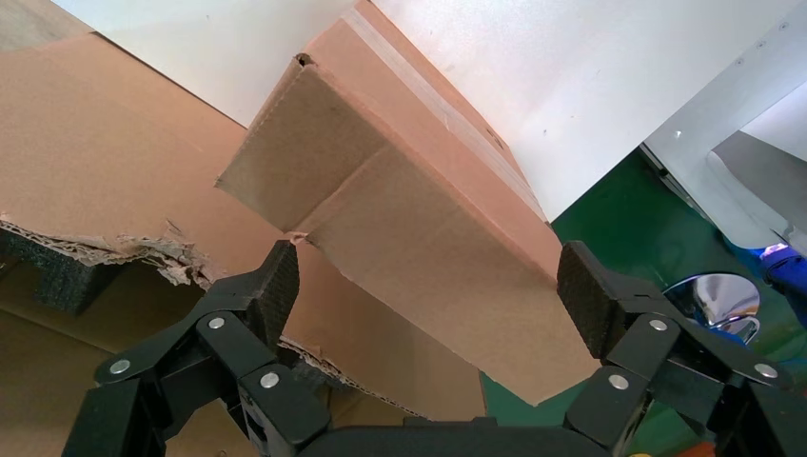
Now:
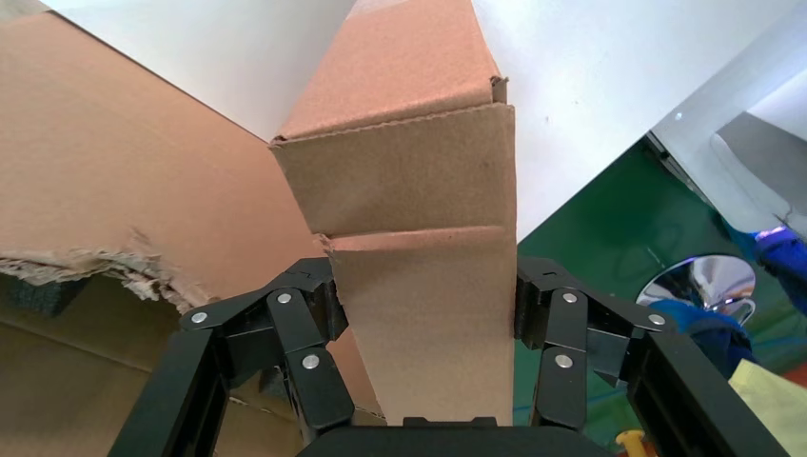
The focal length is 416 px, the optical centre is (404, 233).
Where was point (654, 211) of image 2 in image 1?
[656, 229]
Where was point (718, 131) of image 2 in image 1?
[714, 149]
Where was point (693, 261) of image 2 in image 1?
[696, 279]
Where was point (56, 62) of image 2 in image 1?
[100, 76]
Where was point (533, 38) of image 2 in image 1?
[531, 57]
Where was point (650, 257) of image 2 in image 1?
[654, 275]
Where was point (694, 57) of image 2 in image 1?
[681, 75]
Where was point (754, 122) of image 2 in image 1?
[749, 140]
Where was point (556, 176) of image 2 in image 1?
[554, 186]
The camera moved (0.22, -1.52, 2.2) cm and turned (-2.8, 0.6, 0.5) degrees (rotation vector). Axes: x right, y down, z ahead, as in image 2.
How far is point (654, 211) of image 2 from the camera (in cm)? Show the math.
Match in image 1: (656, 229)
Lens distortion: small
Without the rotation = (656, 229) rotated by (2.8, -0.6, -0.5) degrees = (650, 207)
Parallax in x = 650 − 654 = -4 px, too small to triangulate
Depth by eye ≈ 117.8 cm
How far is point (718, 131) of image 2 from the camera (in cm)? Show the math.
Match in image 1: (714, 149)
Lens distortion: small
Without the rotation = (714, 149) rotated by (2.8, -0.6, -0.5) degrees = (710, 126)
Parallax in x = 710 − 718 = -8 px, too small to triangulate
Depth by eye ≈ 71.4 cm
